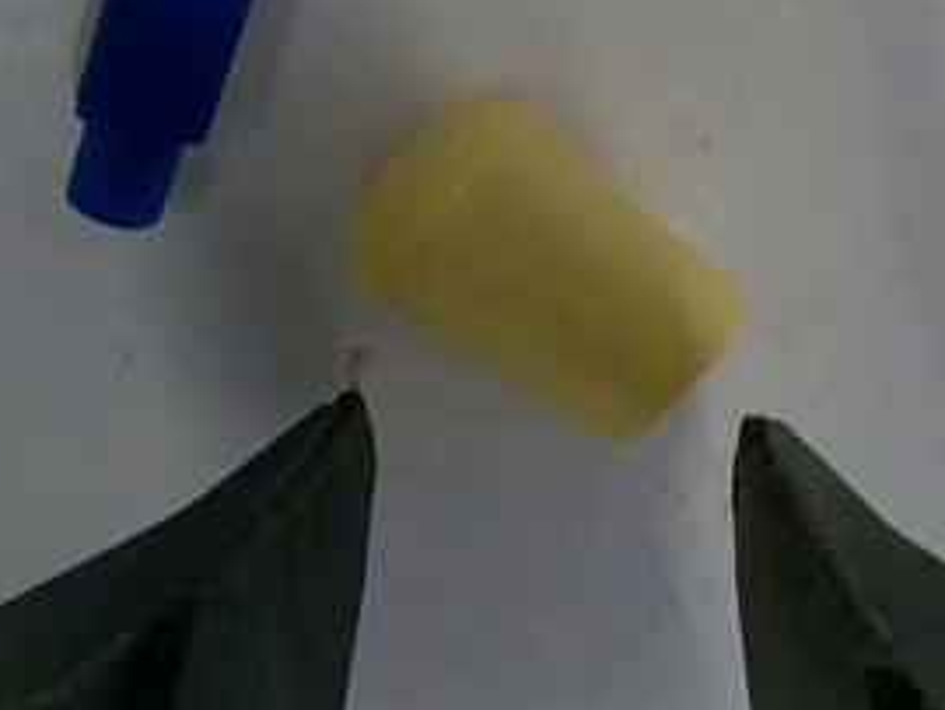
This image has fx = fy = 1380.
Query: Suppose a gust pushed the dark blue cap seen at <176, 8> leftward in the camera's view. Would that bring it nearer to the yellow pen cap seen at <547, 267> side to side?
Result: No.
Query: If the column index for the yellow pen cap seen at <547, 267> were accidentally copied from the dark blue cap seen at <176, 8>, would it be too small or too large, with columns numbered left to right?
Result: Too small.
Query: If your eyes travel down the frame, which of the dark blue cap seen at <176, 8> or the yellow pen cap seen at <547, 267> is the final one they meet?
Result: The yellow pen cap.
